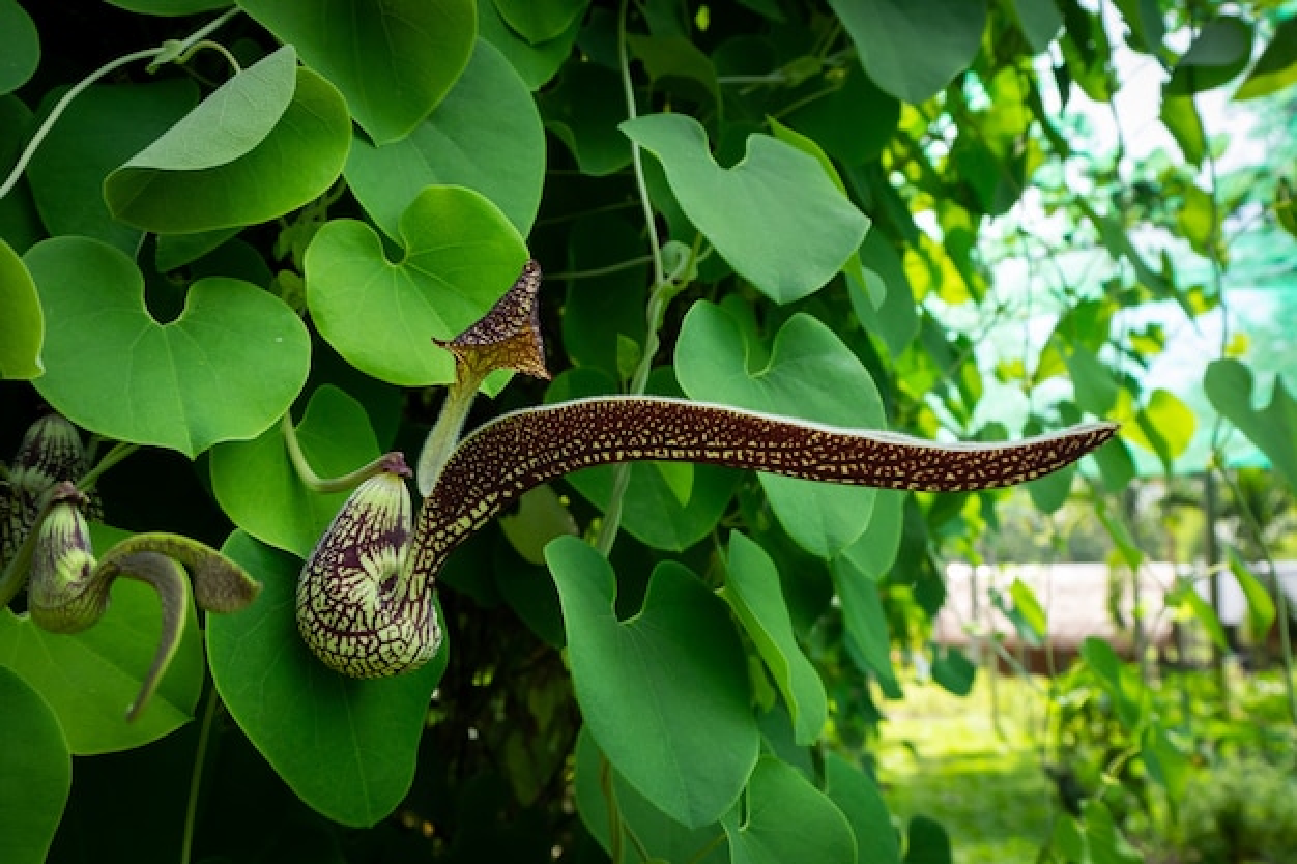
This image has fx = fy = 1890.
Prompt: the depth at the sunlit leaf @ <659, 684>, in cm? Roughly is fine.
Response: It's roughly 46 centimeters from the lens.

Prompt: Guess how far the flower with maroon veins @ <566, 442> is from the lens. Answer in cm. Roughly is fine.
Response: That's 42 centimeters.

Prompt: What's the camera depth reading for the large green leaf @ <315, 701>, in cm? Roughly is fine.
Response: I'd estimate 43 centimeters.

